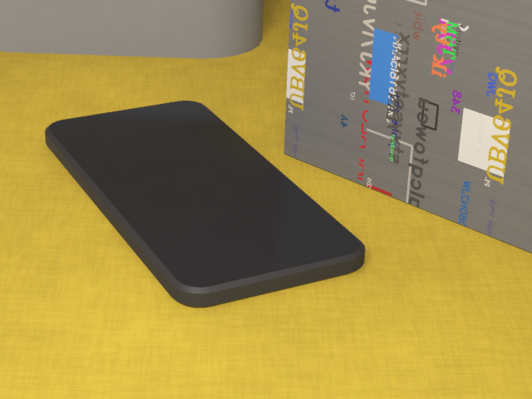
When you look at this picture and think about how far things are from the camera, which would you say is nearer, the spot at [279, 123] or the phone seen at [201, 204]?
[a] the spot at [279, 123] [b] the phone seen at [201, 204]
b
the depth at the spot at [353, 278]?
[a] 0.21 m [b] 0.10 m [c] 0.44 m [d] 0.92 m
c
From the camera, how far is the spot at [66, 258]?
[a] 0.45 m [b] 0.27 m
a
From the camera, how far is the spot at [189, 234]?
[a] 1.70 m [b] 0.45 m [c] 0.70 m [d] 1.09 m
b
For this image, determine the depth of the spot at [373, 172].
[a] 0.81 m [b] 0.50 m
b
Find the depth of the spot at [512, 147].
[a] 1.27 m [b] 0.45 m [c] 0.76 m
b
